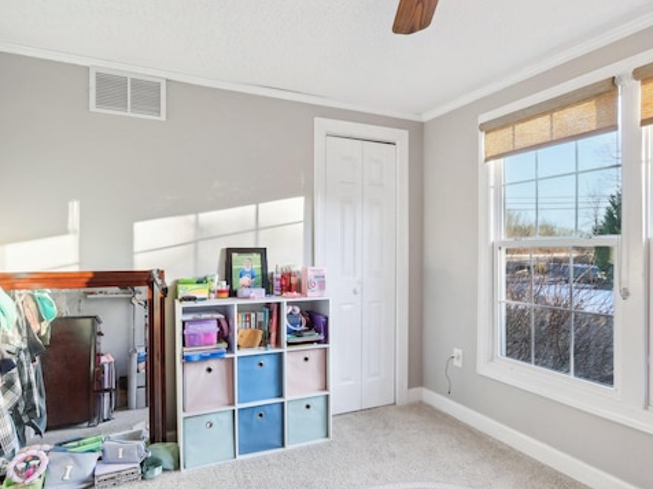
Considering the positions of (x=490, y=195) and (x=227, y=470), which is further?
(x=490, y=195)

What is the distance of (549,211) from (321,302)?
158 centimetres

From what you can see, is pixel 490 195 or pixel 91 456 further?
pixel 490 195

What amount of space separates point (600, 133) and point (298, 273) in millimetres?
1970

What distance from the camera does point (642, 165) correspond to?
200 cm

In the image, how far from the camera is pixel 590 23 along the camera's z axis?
80.8 inches

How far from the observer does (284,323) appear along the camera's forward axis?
8.61 ft

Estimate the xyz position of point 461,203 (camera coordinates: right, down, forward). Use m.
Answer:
(1.02, -0.31, 3.06)

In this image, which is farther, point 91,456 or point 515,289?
point 515,289

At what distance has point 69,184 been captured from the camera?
7.87ft

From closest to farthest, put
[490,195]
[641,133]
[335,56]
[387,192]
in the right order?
1. [641,133]
2. [335,56]
3. [490,195]
4. [387,192]

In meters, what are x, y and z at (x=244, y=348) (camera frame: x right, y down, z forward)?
(-0.52, 0.67, 2.57)

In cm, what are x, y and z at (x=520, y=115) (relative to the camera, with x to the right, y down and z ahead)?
(123, -81, 257)

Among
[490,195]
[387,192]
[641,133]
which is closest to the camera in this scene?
[641,133]

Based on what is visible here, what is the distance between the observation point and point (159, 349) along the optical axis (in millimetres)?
2515

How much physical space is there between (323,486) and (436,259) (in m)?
1.89

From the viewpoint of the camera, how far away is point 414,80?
273 centimetres

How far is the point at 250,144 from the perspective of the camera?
2858 millimetres

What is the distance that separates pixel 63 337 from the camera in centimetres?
229

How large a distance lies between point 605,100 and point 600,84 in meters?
0.09

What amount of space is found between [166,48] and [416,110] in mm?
1931

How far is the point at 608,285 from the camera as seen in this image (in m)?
2.18

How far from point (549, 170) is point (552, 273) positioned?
64 cm
